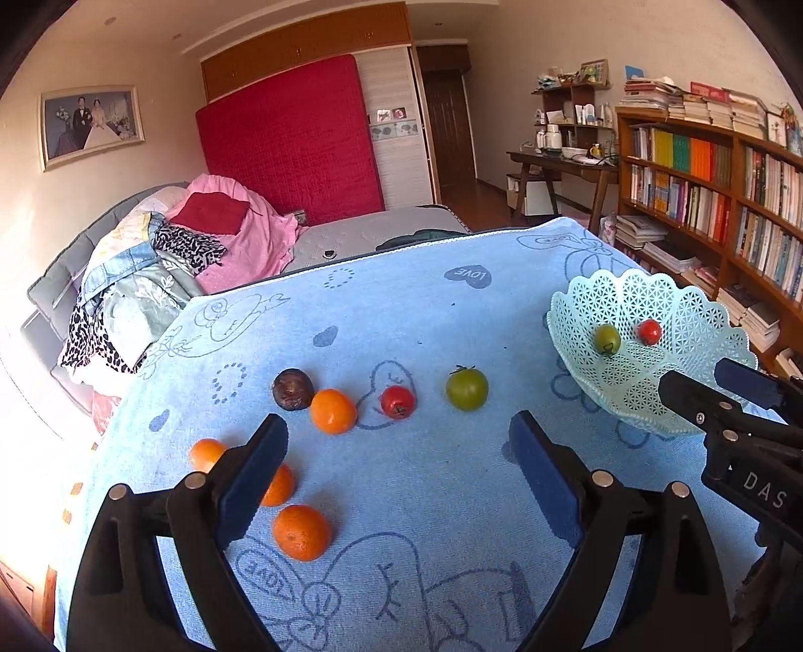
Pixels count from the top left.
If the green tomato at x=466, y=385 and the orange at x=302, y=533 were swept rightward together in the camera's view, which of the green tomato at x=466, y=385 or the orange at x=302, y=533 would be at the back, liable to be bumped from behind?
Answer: the orange
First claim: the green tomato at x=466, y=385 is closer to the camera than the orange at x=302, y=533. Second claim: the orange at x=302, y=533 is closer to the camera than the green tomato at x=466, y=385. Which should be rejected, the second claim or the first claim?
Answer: the first claim
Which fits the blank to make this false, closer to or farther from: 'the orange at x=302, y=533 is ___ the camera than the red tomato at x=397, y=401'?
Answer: farther from
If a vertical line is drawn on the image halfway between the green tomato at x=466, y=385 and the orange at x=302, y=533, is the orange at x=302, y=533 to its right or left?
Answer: left
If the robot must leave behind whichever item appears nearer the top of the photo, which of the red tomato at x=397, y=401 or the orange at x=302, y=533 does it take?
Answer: the orange
